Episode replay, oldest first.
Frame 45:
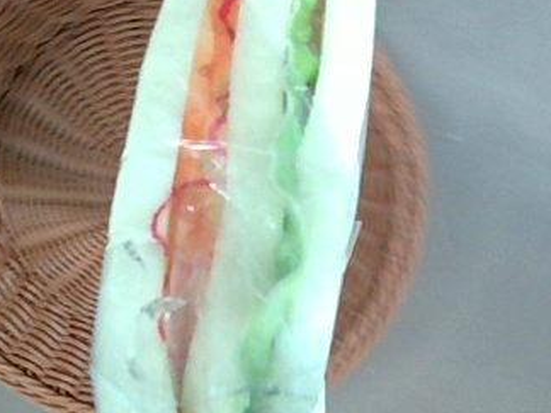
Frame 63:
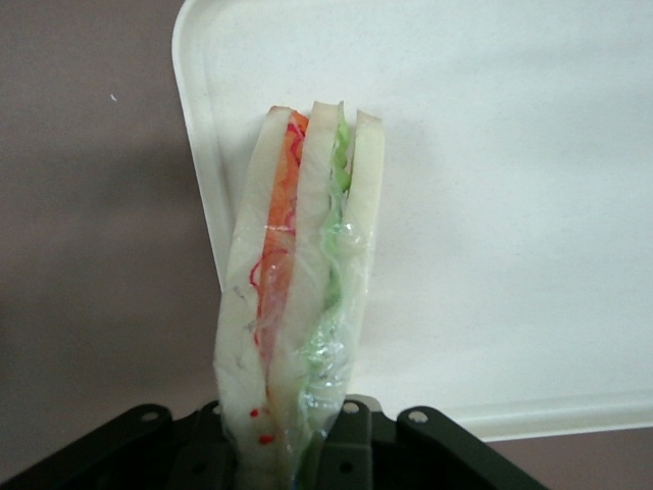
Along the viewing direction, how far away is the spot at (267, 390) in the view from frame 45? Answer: 11.3 cm
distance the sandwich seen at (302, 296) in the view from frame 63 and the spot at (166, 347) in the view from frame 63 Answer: 15.9 cm
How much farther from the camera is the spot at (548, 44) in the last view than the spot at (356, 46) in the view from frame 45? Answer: 4.1 cm
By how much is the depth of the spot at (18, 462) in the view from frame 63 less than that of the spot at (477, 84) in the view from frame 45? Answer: 12.0 cm
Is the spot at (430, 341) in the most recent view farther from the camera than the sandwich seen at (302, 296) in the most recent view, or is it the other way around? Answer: The spot at (430, 341) in the most recent view
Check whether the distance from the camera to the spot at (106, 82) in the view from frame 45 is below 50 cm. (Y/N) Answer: Y
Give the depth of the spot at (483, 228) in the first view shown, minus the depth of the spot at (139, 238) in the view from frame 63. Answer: 20.4 cm
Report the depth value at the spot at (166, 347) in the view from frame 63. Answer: 23.8 cm
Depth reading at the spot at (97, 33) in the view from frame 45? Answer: 37.1 cm
